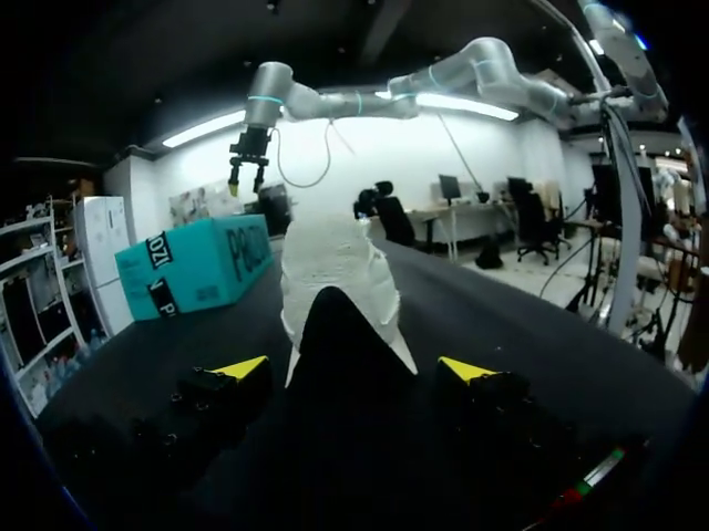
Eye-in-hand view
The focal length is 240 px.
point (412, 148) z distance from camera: 3.2 metres
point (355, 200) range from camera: 3.2 metres
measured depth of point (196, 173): 2.7 metres
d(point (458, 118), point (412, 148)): 1.2 metres
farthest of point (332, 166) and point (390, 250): point (332, 166)
